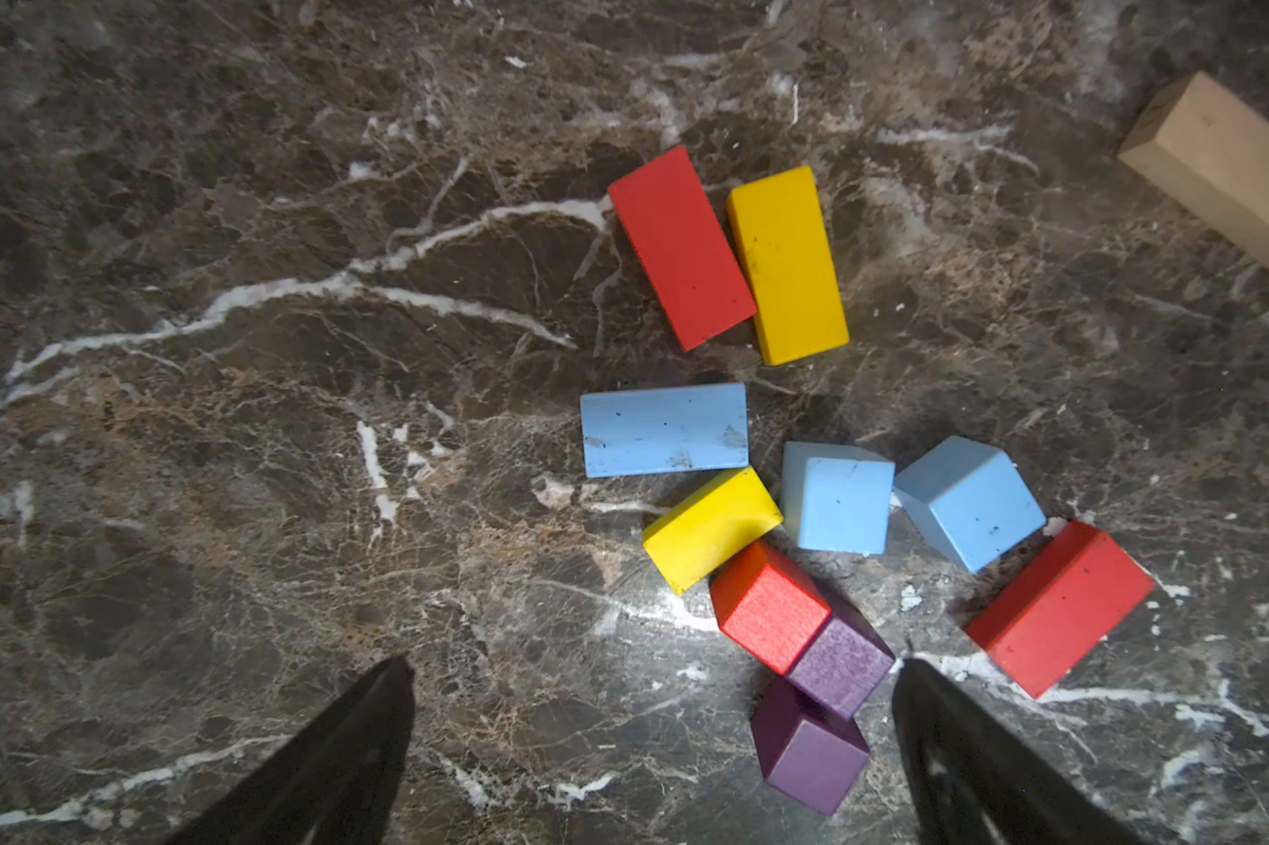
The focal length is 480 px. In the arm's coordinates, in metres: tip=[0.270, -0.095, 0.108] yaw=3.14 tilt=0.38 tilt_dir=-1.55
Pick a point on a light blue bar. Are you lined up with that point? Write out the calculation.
Light blue bar: pixel (650, 431)
Going straight down, the gripper lands at: (655, 536)
Gap right in the picture ≈ -0.002 m
Gap up in the picture ≈ 0.038 m
Picture right, in the arm's axes = (cos(yaw), sin(yaw)) = (cos(3.14), sin(3.14)) = (-1.000, 0.002)
Picture up, in the arm's axes = (-sin(yaw), cos(yaw)) = (-0.002, -1.000)
Move = gap right × picture right + gap up × picture up = -0.002 × (-1.000, 0.002) + 0.038 × (-0.002, -1.000) = (0.002, -0.038) m
New position = tip + move = (0.270, -0.095) + (0.002, -0.038) = (0.272, -0.133) m
Distance to move = √(0.002² + (-0.038)²) = 0.038 m
Lined up (within 0.02 m)? 0.038 ≥ 0.02, so no
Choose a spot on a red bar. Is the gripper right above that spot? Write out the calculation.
Red bar: pixel (659, 198)
Going straight down, the gripper lands at: (655, 536)
Gap right in the picture ≈ 0.002 m
Gap up in the picture ≈ 0.113 m
Picture right, in the arm's axes = (cos(yaw), sin(yaw)) = (cos(3.14), sin(3.14)) = (-1.000, 0.002)
Picture up, in the arm's axes = (-sin(yaw), cos(yaw)) = (-0.002, -1.000)
Move = gap right × picture right + gap up × picture up = 0.002 × (-1.000, 0.002) + 0.113 × (-0.002, -1.000) = (-0.002, -0.113) m
New position = tip + move = (0.270, -0.095) + (-0.002, -0.113) = (0.268, -0.208) m
Distance to move = √((-0.002)² + (-0.113)²) = 0.113 m
Lined up (within 0.02 m)? 0.113 ≥ 0.02, so no
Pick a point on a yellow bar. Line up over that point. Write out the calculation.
Yellow bar: pixel (774, 208)
Going straight down, the gripper lands at: (655, 536)
Gap right in the picture ≈ 0.041 m
Gap up in the picture ≈ 0.110 m
Picture right, in the arm's axes = (cos(yaw), sin(yaw)) = (cos(3.14), sin(3.14)) = (-1.000, 0.002)
Picture up, in the arm's axes = (-sin(yaw), cos(yaw)) = (-0.002, -1.000)
Move = gap right × picture right + gap up × picture up = 0.041 × (-1.000, 0.002) + 0.110 × (-0.002, -1.000) = (-0.041, -0.110) m
New position = tip + move = (0.270, -0.095) + (-0.041, -0.110) = (0.229, -0.205) m
Distance to move = √((-0.041)² + (-0.110)²) = 0.117 m
Lined up before moving (within 0.02 m)? 0.117 ≥ 0.02, so no
